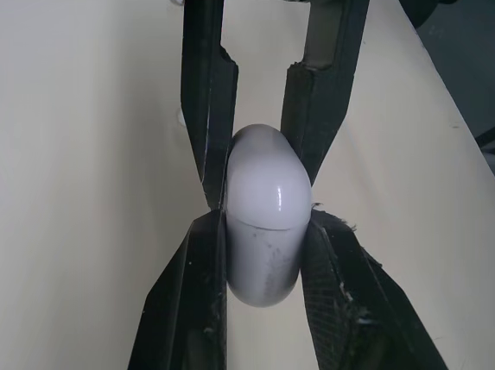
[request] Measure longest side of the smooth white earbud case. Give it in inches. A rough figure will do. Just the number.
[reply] 2
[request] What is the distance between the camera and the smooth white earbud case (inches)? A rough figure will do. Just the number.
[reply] 3
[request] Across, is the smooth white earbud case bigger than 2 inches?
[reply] No
